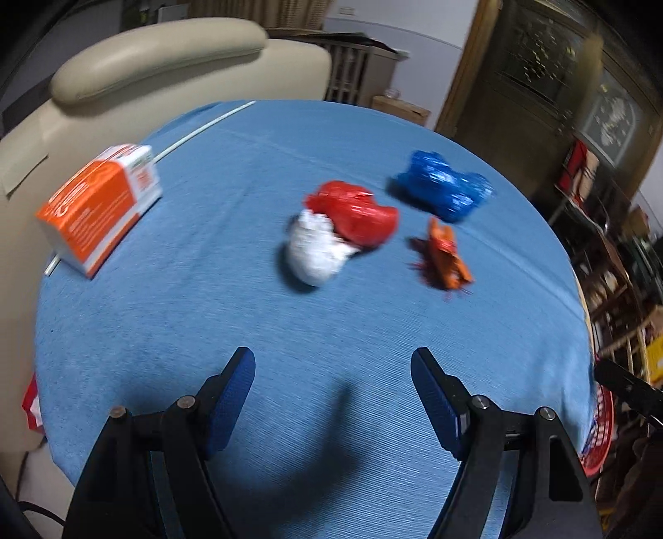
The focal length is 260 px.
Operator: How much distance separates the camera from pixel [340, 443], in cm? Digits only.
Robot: 13.5
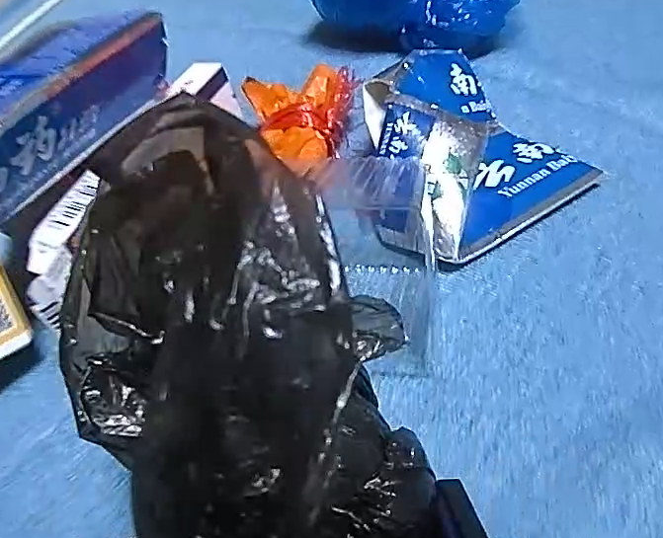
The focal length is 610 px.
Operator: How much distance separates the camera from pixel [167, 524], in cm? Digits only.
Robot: 7.1
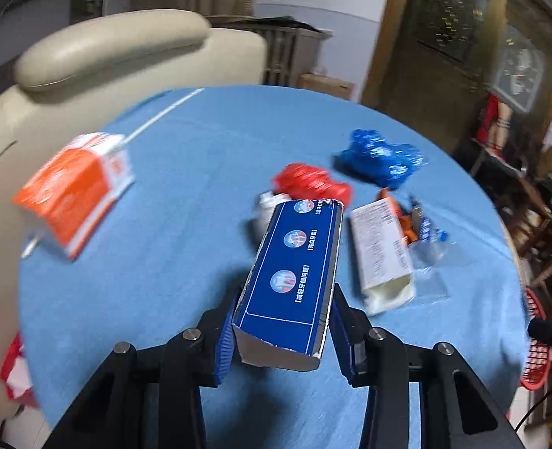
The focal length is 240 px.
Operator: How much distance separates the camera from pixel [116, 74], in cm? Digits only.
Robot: 34.4
